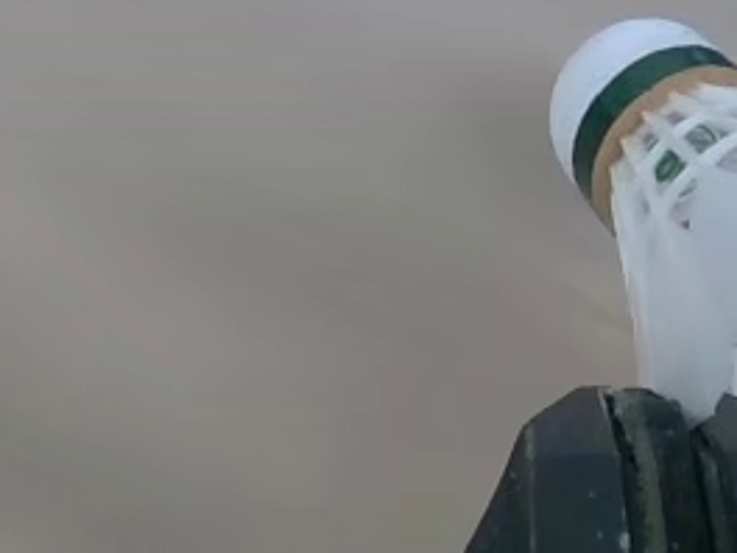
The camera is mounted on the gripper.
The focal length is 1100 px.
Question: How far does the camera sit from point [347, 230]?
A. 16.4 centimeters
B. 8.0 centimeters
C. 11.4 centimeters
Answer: A. 16.4 centimeters

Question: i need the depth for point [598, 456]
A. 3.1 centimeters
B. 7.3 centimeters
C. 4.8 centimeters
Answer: B. 7.3 centimeters

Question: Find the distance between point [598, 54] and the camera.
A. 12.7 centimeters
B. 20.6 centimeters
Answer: A. 12.7 centimeters

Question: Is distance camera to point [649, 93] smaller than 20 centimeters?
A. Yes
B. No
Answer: A. Yes

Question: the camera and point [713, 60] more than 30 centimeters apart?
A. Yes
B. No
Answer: B. No

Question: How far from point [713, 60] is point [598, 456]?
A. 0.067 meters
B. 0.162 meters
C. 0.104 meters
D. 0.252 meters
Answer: A. 0.067 meters

